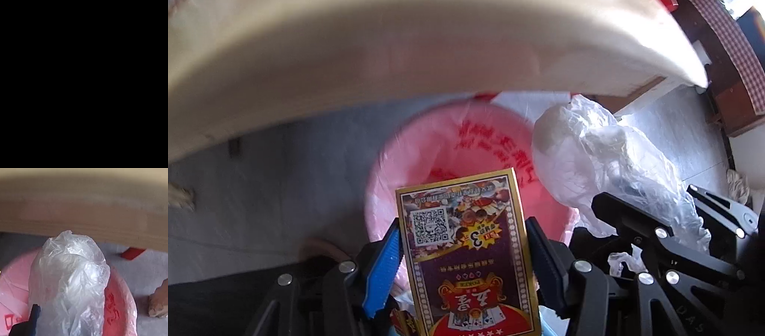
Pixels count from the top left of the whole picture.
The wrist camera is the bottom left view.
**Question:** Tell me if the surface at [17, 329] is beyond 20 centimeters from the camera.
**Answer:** Nope.

